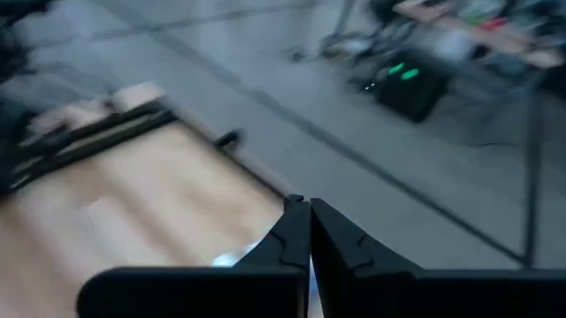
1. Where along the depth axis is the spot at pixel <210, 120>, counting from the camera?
211.4 centimeters.
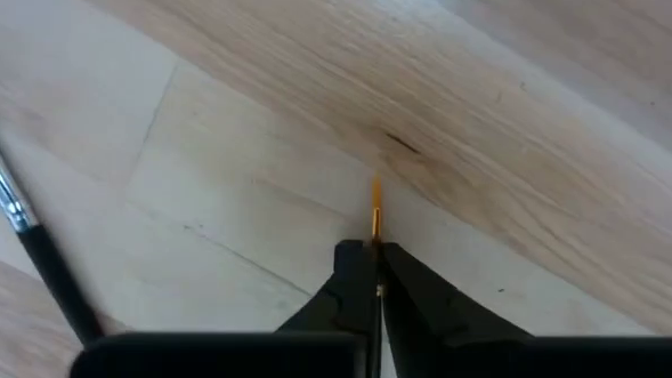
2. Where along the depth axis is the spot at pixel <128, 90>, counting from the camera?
8.9 centimeters.
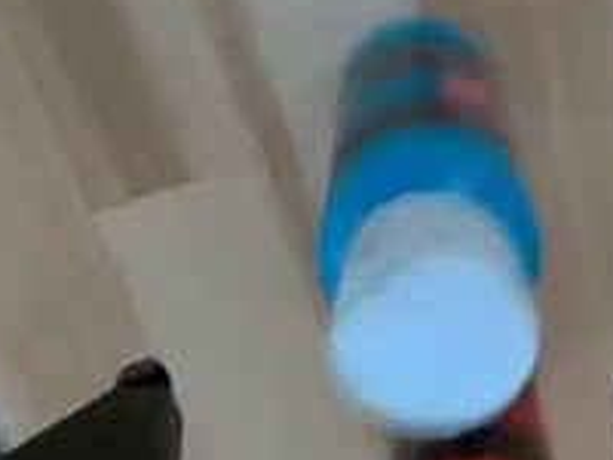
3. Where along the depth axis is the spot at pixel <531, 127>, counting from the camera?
21.9 centimeters.
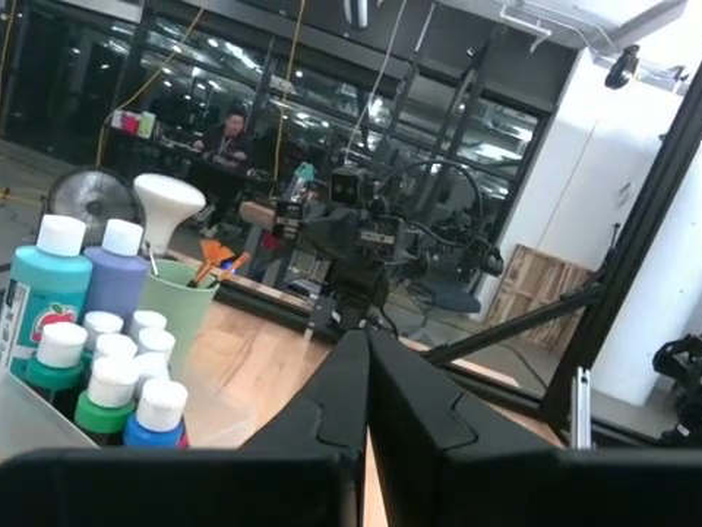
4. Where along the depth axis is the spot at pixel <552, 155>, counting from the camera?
431.7 centimeters.
